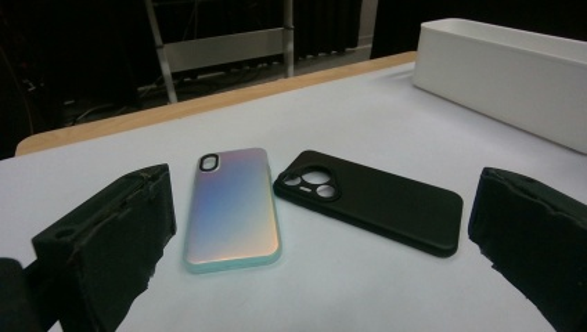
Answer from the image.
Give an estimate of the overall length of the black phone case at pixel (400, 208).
Around 0.160 meters
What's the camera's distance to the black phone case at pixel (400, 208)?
Around 0.260 meters
